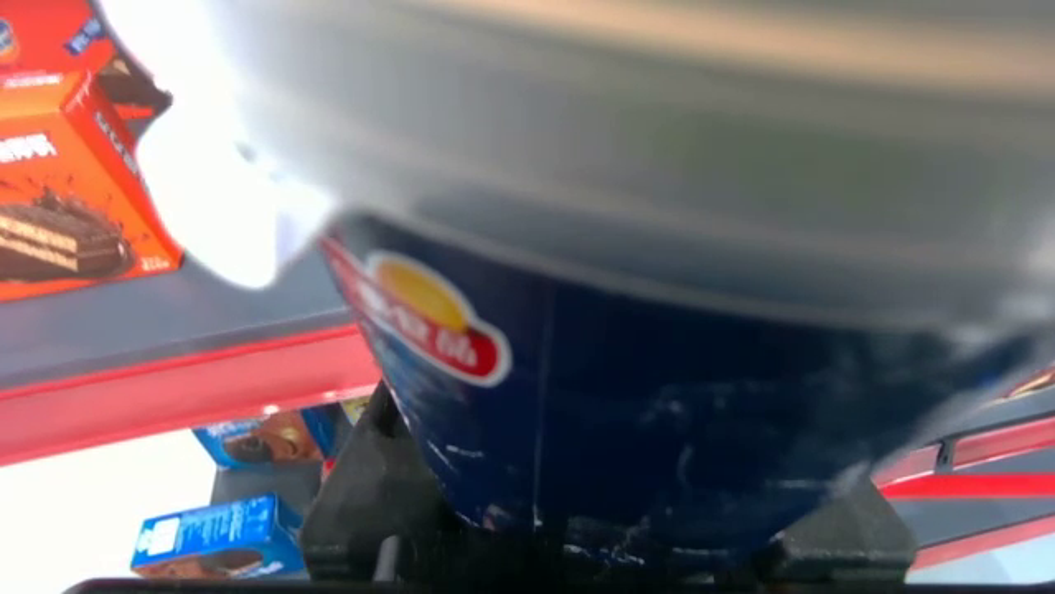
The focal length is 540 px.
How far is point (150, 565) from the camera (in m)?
0.479
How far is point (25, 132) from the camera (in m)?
0.224
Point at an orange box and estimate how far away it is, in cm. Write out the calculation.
Position in the image: (83, 231)
Edge pixels: (84, 73), (90, 282)
Apparent size = √((90 - 84)² + (282 - 73)²) = 209 px
True size ≈ 10.4 cm
Depth = focal length × true size / apparent size = 540 × 10.4 / 209 = 26.9 cm
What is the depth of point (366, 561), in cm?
6.7
